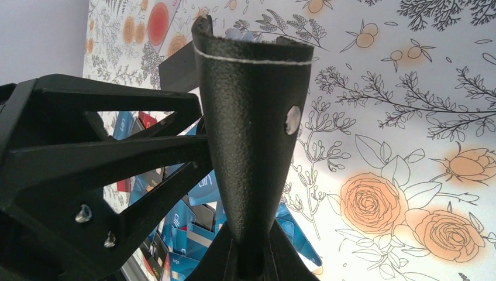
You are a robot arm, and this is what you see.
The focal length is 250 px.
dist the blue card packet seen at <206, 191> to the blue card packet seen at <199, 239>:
5.3 centimetres
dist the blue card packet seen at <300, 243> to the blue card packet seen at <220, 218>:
8.6 centimetres
